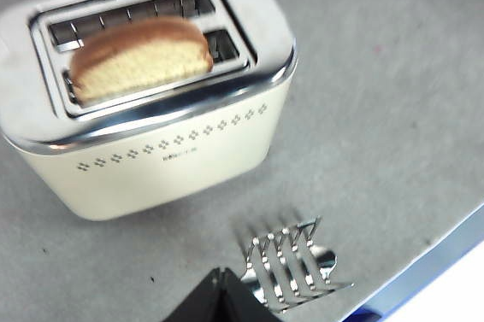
[request] What's your best estimate of how long the bread at (133,56) is?
[A] 0.052 metres
[B] 0.098 metres
[reply] B
[request] Determine whether the bread at (133,56) is wider than 0.086 metres.
[A] Yes
[B] No
[reply] B
[request] Please report the distance between the lens and the toaster at (127,154).
[A] 0.487 metres
[B] 0.311 metres
[C] 0.761 metres
[reply] B
[request] What's the depth of the bread at (133,56) in this frame?
[A] 0.552 metres
[B] 0.268 metres
[reply] B
